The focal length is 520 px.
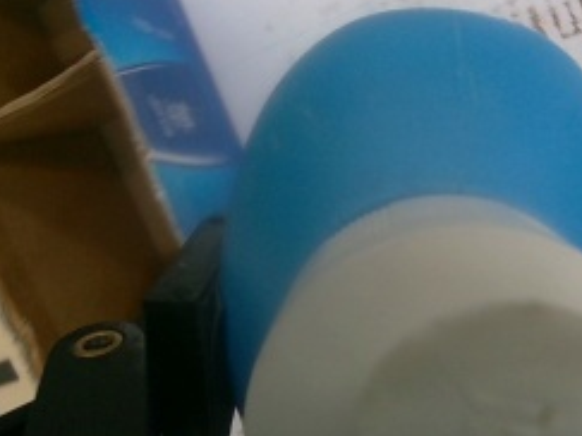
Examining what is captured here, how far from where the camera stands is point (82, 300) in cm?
30.8

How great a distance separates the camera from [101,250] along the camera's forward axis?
0.342 metres

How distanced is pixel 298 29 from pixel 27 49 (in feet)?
0.587

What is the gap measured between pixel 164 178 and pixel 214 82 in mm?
160

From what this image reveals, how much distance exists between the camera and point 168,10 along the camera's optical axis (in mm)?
334

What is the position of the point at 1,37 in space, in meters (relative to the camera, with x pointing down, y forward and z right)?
(-0.111, 0.335, -0.176)

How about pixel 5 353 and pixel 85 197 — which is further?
pixel 5 353

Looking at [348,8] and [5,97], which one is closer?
[5,97]

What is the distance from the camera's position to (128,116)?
0.224 meters

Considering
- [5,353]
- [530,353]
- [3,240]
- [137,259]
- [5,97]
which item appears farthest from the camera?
[5,353]

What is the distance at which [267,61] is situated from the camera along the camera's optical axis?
0.370 meters

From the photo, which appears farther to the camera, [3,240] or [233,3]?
[233,3]

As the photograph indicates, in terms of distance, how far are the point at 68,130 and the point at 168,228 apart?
102 millimetres

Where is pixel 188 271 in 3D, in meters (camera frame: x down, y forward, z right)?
(0.009, 0.085, -0.016)

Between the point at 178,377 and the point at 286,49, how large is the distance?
12.66 inches

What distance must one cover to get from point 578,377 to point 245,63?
35.2cm

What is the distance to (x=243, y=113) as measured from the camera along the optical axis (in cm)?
38.0

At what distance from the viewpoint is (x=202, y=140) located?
30.4cm

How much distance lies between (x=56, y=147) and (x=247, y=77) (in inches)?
5.23

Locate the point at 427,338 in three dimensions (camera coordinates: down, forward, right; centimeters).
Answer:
(1.2, 5.0, 1.3)

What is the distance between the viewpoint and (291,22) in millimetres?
362

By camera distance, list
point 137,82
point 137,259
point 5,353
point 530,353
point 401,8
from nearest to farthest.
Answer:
point 530,353 → point 137,82 → point 401,8 → point 137,259 → point 5,353

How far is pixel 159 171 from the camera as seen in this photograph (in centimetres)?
23.3
